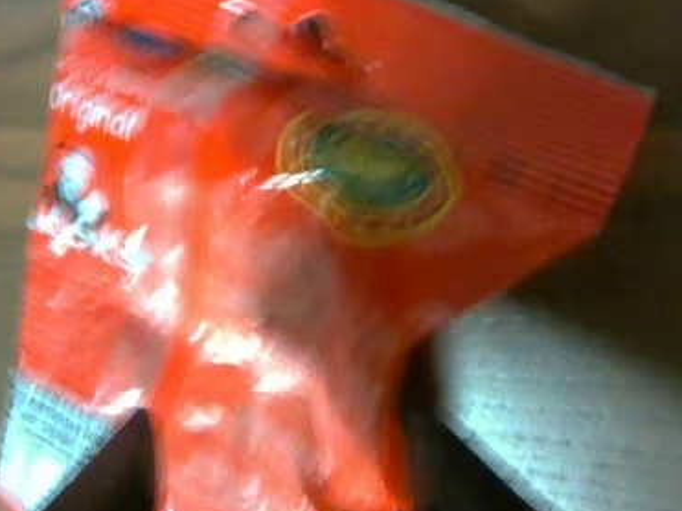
Who is nearer to the camera, pixel <585, 399> or pixel <353, 263>?
=> pixel <353, 263>
If I'm looking through this camera, how far away is pixel <636, 22>?
=> 110 millimeters
I'd like the distance from the camera to pixel <285, 127>.
=> 98 millimeters
So how far is pixel <285, 127> from pixel <636, 22>?
=> 65 millimeters
Work out how far pixel <353, 263> is from pixel <127, 170>.
=> 49 millimeters
